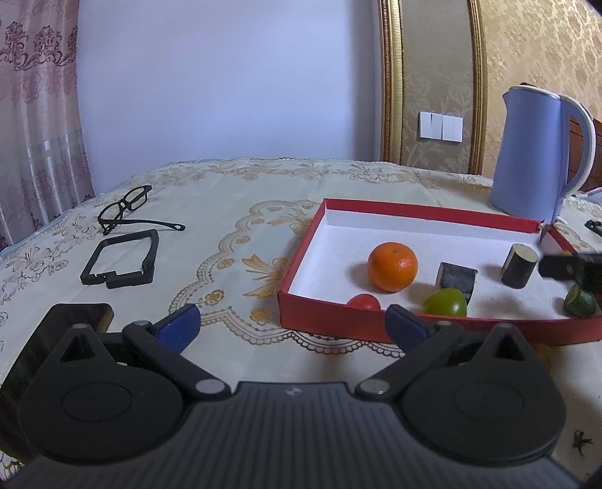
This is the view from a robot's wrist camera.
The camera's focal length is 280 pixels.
Question: Which is further into the scene, the spot at pixel (134, 298) or the spot at pixel (207, 357)?
A: the spot at pixel (134, 298)
B: the spot at pixel (207, 357)
Answer: A

Question: Which one is deeper in the image, the spot at pixel (190, 274) or the spot at pixel (390, 140)?
A: the spot at pixel (190, 274)
B: the spot at pixel (390, 140)
Answer: B

Question: Of the spot at pixel (422, 66) and the spot at pixel (108, 331), which has the smaller depth?
A: the spot at pixel (108, 331)
B: the spot at pixel (422, 66)
Answer: A

Question: the depth at the spot at pixel (320, 33)?
A: 77.1 centimetres
B: 49.9 centimetres
C: 119.3 centimetres
Answer: A

